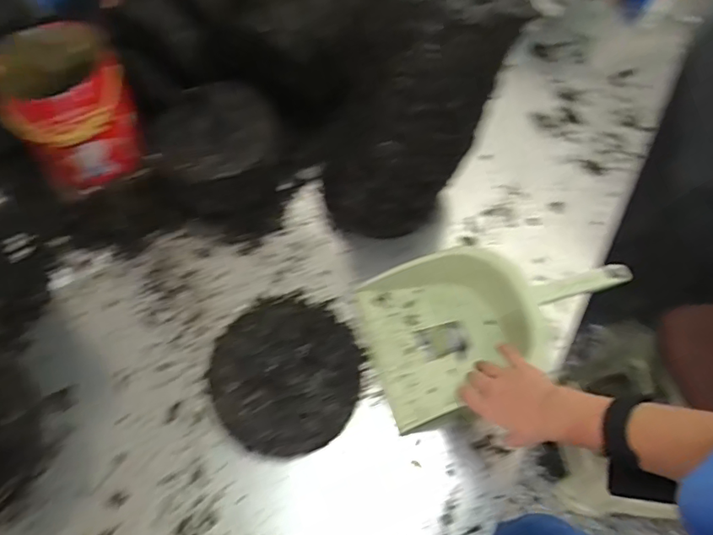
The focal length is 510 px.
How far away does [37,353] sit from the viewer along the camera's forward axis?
0.75m

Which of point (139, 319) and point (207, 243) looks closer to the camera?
point (139, 319)

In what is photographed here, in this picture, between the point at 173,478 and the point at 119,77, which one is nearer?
the point at 173,478

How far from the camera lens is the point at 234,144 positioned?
2.561 feet

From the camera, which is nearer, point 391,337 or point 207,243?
point 391,337

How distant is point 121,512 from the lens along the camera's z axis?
610mm

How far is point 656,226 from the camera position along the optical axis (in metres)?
1.20

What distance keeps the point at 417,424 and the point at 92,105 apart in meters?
0.65

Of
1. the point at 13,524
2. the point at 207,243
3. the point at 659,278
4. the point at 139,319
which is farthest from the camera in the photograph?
the point at 659,278

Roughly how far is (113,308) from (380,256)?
0.41 metres

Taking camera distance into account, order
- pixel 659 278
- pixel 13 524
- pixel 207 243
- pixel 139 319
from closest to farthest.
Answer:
pixel 13 524 < pixel 139 319 < pixel 207 243 < pixel 659 278

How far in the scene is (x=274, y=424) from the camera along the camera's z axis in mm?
641

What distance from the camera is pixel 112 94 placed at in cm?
75.9

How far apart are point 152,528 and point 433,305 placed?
471 mm

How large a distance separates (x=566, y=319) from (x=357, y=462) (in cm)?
38.1

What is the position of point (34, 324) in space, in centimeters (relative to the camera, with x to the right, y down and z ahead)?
(-47.5, 8.4, 74.8)

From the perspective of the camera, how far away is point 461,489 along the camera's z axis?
636 millimetres

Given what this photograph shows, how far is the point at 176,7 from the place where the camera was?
0.82m

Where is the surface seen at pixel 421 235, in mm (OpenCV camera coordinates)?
(114, -55, 887)

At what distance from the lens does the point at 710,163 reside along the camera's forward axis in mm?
1045

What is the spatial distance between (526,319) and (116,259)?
61.7 centimetres

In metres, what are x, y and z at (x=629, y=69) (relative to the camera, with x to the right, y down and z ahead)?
(0.597, -0.433, 1.112)

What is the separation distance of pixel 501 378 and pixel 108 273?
59.6cm
